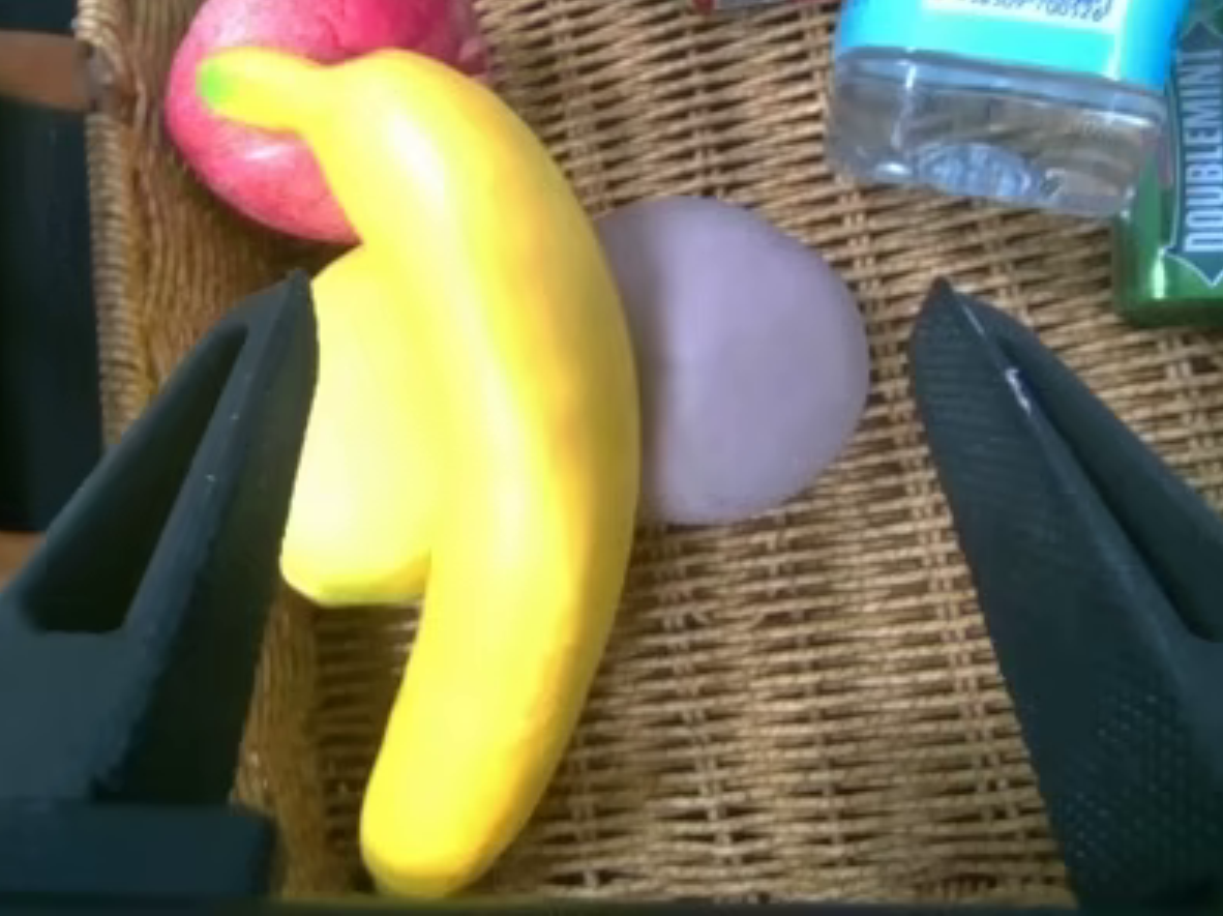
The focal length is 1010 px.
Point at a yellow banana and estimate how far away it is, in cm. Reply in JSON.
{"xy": [479, 482], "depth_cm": 18.0}
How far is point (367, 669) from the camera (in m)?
0.243
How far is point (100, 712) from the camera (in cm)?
7.2
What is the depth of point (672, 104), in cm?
25.0
